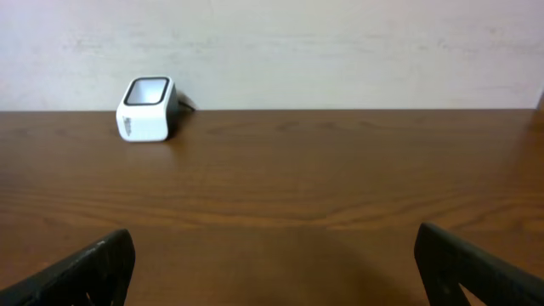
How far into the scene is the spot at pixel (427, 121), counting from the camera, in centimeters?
The camera is 53 centimeters from the spot at pixel (427, 121).
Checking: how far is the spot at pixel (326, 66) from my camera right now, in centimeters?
55 centimeters, roughly.
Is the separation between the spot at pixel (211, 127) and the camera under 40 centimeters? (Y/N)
N
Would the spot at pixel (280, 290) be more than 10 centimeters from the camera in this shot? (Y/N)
Y
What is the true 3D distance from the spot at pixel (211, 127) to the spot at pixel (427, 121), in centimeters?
It comes to 42 centimeters.
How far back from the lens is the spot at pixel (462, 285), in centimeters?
It's about 7 centimeters away.
